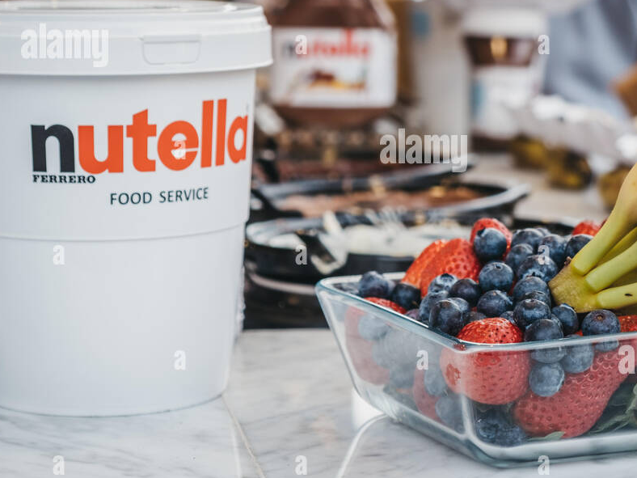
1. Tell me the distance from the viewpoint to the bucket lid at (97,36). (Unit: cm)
About 78.5 cm.
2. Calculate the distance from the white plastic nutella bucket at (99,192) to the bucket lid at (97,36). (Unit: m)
Around 0.073 m.
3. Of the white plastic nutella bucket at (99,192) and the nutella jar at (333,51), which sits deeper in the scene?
It would be the nutella jar.
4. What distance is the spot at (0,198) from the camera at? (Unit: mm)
I'd estimate 807 mm.
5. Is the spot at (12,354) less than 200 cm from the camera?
Yep.
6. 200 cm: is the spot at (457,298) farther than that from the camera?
Nope.
